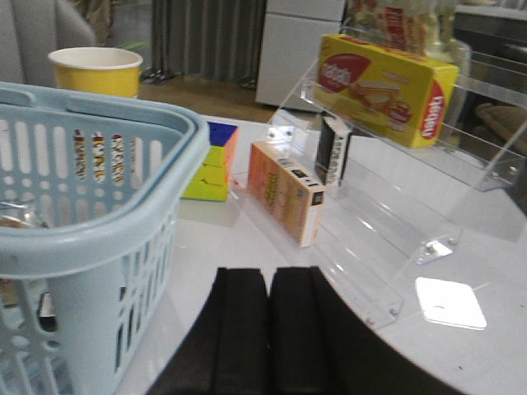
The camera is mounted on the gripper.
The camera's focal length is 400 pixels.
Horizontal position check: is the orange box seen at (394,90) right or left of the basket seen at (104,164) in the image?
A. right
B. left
A. right
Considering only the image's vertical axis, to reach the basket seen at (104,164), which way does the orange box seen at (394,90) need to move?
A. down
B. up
A. down
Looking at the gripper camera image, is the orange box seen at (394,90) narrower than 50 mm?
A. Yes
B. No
B. No
